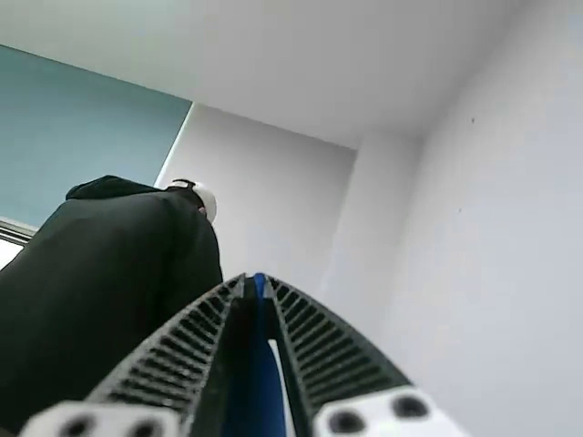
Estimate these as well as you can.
- the point at column 450, row 276 depth (from camera): 0.860 m.
- the point at column 362, row 66 camera distance: 1.112 m.
- the point at column 232, row 122 camera range: 1.457 m.
- depth of the point at column 287, row 130: 1.434 m.
- depth at the point at column 557, row 336: 0.542 m.
- the point at column 245, row 183 z distance from camera: 1.376 m.
- the point at column 197, row 21 depth value: 1.145 m.
